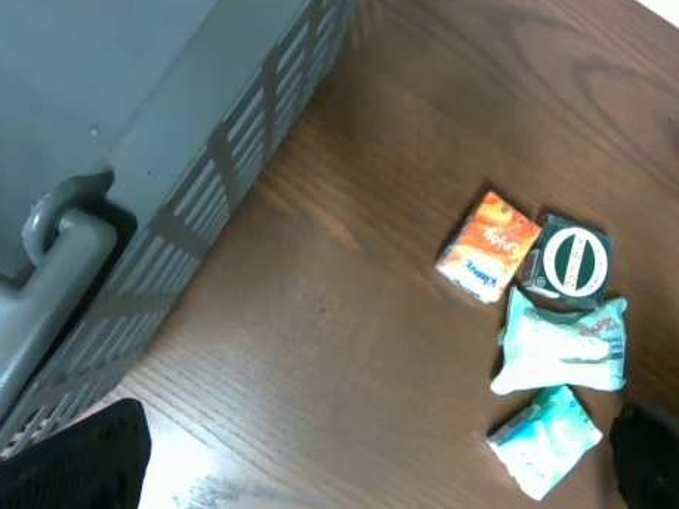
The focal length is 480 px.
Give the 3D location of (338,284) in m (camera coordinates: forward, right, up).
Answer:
(0.379, -0.001, -0.024)

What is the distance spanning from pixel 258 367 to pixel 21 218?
0.194 meters

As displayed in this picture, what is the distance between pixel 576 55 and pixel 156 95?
43.5 cm

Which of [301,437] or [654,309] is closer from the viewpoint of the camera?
[301,437]

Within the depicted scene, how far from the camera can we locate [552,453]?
0.344m

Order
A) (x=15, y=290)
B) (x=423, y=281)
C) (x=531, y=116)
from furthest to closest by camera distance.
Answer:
(x=531, y=116) → (x=423, y=281) → (x=15, y=290)

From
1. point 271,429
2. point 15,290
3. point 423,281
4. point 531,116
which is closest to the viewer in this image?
point 15,290

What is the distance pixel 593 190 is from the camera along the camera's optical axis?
410mm

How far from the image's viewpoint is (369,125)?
0.399 m

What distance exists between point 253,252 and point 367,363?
4.84 inches

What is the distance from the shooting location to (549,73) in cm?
42.1

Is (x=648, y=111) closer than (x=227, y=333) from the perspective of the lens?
No

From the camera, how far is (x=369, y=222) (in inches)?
15.25

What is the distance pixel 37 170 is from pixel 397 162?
26.4 centimetres

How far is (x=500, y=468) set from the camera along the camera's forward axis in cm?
37.0

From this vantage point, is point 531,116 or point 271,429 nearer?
point 271,429

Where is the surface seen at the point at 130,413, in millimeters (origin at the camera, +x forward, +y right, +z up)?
(97, -41, -31)

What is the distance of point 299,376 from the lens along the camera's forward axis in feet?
1.203

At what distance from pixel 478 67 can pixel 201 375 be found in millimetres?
342

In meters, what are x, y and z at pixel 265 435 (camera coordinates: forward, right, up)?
(0.359, -0.054, -0.134)

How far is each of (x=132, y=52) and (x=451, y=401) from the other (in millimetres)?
362

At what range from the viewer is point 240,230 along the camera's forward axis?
378 mm

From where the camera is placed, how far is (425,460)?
0.366 m
